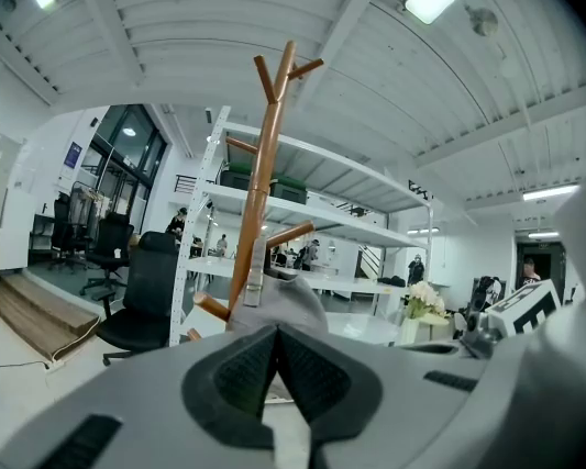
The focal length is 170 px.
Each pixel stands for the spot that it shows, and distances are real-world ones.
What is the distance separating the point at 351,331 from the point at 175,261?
5.097 ft

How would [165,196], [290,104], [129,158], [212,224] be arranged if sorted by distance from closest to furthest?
[212,224], [290,104], [129,158], [165,196]

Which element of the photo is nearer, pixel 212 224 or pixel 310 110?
pixel 212 224

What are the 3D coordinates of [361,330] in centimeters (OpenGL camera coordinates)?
(58.0, -77.8, -120.8)

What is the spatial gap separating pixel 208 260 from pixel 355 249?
3772 mm

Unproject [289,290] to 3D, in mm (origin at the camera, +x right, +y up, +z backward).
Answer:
(-3, -71, -203)

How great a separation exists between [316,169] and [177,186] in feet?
18.76

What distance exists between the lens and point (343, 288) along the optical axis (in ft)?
3.20

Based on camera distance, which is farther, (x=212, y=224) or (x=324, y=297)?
(x=324, y=297)

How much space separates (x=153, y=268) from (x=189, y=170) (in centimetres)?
549.3

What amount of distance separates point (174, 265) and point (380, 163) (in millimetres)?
2664

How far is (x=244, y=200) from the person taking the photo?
2.790 feet

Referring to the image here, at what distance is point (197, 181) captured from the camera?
0.74 metres

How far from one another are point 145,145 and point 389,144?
241.92 inches

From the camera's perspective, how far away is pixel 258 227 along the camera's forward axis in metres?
0.24

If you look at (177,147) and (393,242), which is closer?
(393,242)

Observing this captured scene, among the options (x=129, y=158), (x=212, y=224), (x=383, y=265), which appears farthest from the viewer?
(x=129, y=158)

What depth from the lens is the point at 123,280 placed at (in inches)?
55.61

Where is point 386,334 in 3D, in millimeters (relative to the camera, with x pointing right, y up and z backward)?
(782, -796, -1138)

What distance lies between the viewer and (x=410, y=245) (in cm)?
132.6

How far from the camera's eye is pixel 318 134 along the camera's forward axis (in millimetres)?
1798

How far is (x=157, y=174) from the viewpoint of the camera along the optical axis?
4454mm

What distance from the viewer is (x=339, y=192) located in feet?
5.23
